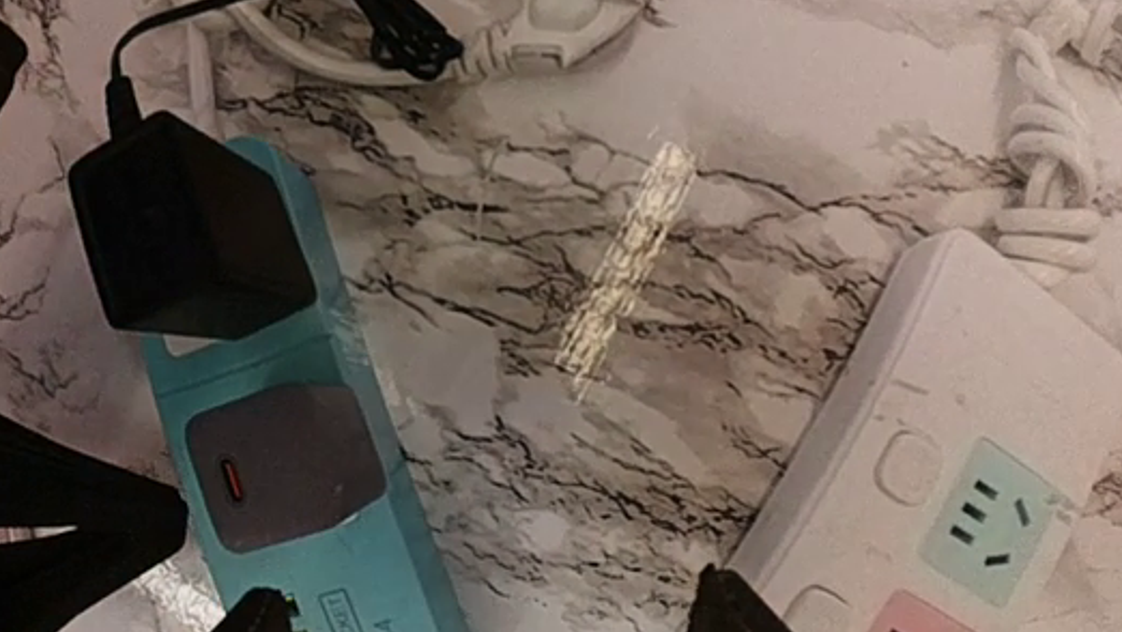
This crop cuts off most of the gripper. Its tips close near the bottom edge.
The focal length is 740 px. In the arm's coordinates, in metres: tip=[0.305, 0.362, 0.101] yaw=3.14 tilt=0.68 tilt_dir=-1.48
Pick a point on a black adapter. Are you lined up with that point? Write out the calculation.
Black adapter: at (194, 248)
Where the gripper would land if it went straight down: (507, 525)
Error right in the picture ≈ -0.050 m
Error up in the picture ≈ 0.057 m
Picture right, in the arm's axes = (cos(yaw), sin(yaw)) = (cos(3.14), sin(3.14)) = (-1.000, 0.002)
Picture up, in the arm's axes = (-sin(yaw), cos(yaw)) = (-0.002, -1.000)
Move = error right · picture right + error up · picture up = -0.050 · (-1.000, 0.002) + 0.057 · (-0.002, -1.000) = (0.050, -0.057) m
Goal = tip + move = (0.305, 0.362) + (0.050, -0.057) = (0.355, 0.305) m
Length of the move = √(0.050² + (-0.057)²) = 0.076 m
Lined up (within 0.02 m)? 0.076 ≥ 0.02, so no
